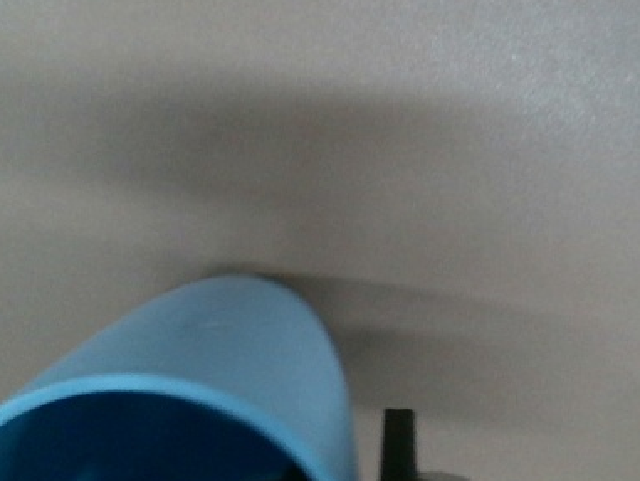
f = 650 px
Q1. Depth reading at the cup at column 200, row 377? Reply in plain English.
A1. Maybe 12.0 cm.

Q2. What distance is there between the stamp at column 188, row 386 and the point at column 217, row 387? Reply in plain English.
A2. This photo doesn't show any stamp.

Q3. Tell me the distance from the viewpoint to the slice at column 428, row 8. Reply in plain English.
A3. No slice in view, so I can't say.

